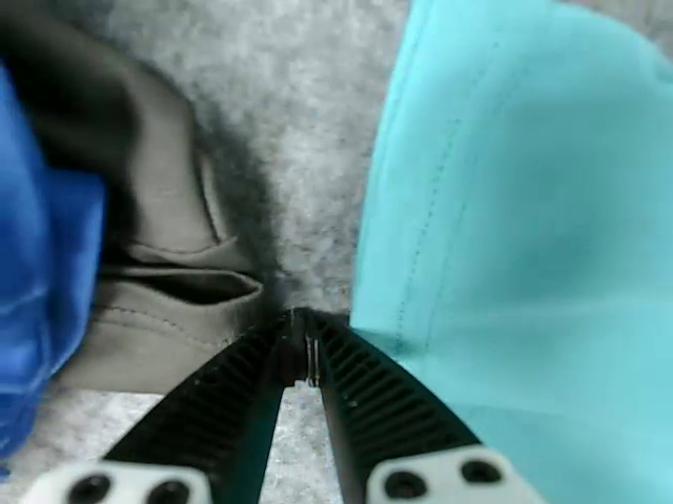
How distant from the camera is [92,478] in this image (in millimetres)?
73

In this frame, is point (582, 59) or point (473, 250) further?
point (473, 250)

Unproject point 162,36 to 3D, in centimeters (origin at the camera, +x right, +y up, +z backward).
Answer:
(-2.9, 3.8, -8.7)

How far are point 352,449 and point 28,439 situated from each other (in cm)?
12.3

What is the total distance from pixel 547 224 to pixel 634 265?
0.02 m

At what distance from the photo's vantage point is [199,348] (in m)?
0.12

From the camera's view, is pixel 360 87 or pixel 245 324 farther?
pixel 245 324

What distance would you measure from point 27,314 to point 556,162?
100 mm

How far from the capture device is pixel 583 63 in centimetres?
8.6

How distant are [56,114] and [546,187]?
0.305 ft

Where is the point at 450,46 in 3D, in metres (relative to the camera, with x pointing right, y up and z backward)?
(0.023, 0.036, -0.086)

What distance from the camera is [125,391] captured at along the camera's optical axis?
0.13 metres

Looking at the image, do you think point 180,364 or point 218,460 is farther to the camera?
point 180,364

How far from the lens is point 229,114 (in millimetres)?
94

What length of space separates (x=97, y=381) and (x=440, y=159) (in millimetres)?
102

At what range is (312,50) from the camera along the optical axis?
88mm

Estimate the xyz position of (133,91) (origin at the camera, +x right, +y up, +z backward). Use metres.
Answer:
(-0.031, 0.025, -0.079)

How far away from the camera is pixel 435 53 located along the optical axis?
0.09m

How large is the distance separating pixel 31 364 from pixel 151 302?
25mm

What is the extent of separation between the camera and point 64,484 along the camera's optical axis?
0.232ft

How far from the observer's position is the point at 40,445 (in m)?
0.15
